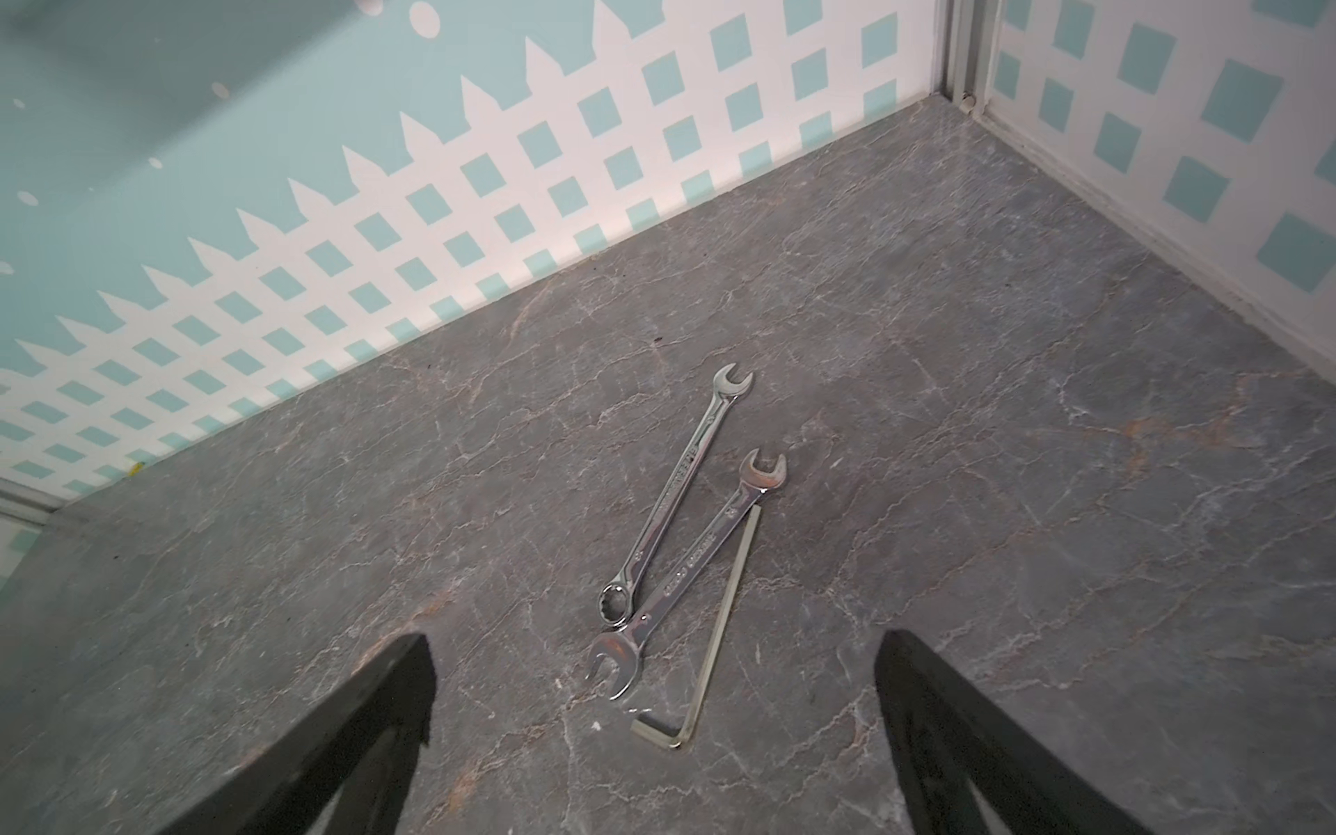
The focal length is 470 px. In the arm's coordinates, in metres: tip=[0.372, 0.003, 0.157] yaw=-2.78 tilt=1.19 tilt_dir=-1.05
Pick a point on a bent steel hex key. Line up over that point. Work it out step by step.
Bent steel hex key: pixel (726, 621)
Where the gripper would land: (780, 742)
Error right in the picture ≈ -0.018 m
Error up in the picture ≈ 0.046 m
Picture right, in the arm's axes = (cos(yaw), sin(yaw)) = (cos(-2.78), sin(-2.78)) = (-0.935, -0.354)
Picture up, in the arm's axes = (-sin(yaw), cos(yaw)) = (0.354, -0.935)
Move = error right × picture right + error up × picture up = -0.018 × (-0.935, -0.354) + 0.046 × (0.354, -0.935) = (0.033, -0.037) m
Goal = tip + move = (0.372, 0.003) + (0.033, -0.037) = (0.405, -0.034) m
Length of the move = √(0.033² + (-0.037)²) = 0.050 m
Already lined up (within 0.02 m)? 0.050 ≥ 0.02, so no
